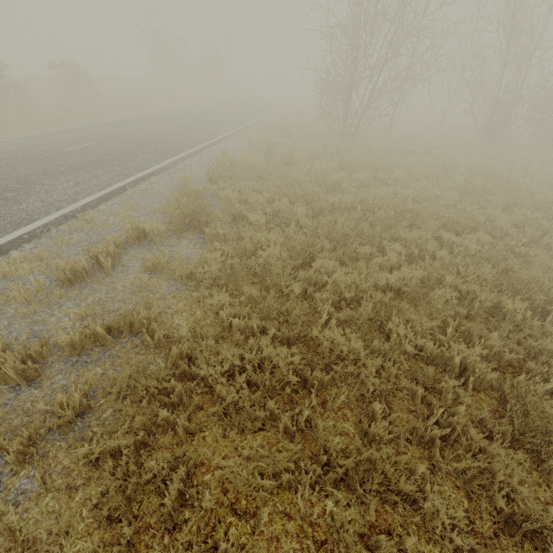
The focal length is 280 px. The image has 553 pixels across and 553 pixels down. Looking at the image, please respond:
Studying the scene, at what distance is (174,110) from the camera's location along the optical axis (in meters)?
21.6

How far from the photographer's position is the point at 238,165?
34.6ft

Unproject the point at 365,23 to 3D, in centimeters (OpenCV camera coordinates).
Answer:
(389, -1109, 1213)

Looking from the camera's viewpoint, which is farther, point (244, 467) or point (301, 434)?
point (301, 434)

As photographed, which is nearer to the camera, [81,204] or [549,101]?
[81,204]

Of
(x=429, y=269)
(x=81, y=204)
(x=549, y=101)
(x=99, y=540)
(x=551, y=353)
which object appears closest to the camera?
(x=99, y=540)

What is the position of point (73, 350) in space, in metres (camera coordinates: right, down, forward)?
(-2.53, 0.92, 3.43)

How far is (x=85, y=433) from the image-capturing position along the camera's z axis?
277 centimetres

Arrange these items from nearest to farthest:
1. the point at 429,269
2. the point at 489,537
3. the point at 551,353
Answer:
the point at 489,537 → the point at 551,353 → the point at 429,269

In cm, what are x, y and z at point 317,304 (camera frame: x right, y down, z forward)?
(66, 45, 445)

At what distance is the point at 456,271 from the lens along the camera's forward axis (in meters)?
5.73

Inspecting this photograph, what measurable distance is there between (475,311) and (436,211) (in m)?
3.92

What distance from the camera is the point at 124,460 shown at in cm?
247

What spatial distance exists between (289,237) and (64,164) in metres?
7.90

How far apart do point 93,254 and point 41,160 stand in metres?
6.86

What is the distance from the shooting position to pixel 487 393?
3.63 meters

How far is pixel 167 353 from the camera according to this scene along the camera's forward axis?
12.4 ft

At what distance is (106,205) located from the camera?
279 inches

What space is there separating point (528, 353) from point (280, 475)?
388 cm

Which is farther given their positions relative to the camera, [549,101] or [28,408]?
[549,101]

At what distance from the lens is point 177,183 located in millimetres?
8805
